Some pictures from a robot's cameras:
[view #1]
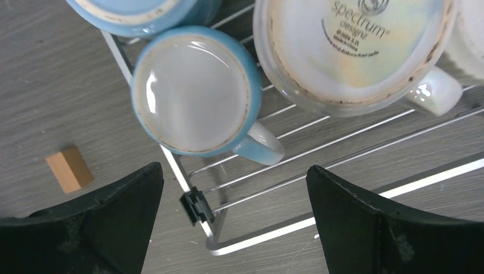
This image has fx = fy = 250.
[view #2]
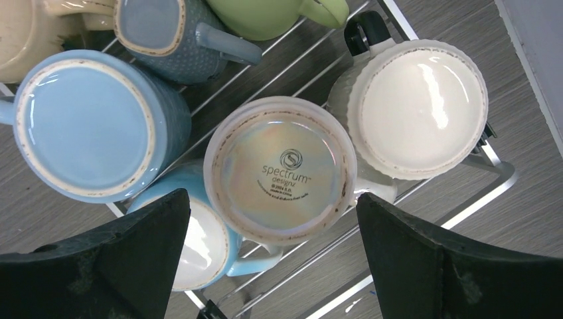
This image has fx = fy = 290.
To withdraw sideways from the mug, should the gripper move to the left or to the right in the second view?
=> right
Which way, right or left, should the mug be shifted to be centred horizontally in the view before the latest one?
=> left
